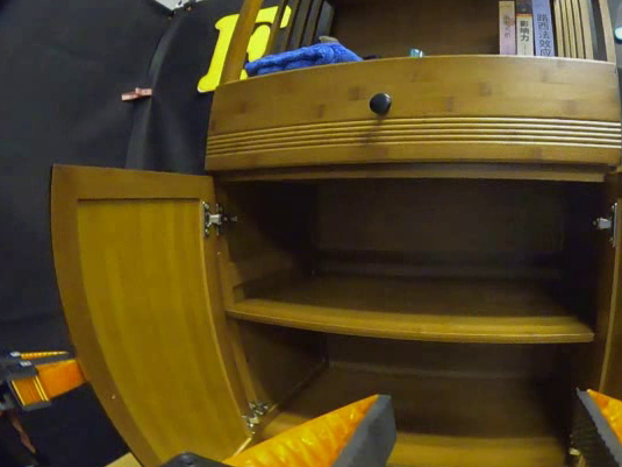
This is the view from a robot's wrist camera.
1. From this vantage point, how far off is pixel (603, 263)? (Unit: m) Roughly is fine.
Somewhere near 0.34 metres.
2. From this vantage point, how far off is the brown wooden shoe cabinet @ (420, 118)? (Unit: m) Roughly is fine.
Somewhere near 0.40 metres.
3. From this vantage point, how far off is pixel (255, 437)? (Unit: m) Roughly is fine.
Somewhere near 0.57 metres.
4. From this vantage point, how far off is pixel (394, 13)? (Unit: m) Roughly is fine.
Somewhere near 0.77 metres.
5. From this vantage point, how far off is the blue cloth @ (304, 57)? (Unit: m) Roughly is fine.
Somewhere near 0.49 metres.
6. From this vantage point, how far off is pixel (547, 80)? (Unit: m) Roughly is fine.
Somewhere near 0.33 metres.
